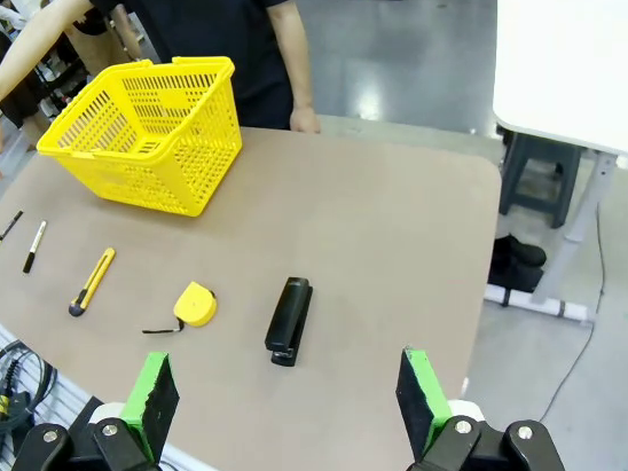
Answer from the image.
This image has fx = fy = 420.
- farther one between the basket at 112,136 and the black stapler at 290,314: The basket
- real distance the basket at 112,136 to the black stapler at 290,314: 23 inches
- length estimate for the black stapler at 290,314: 5 inches
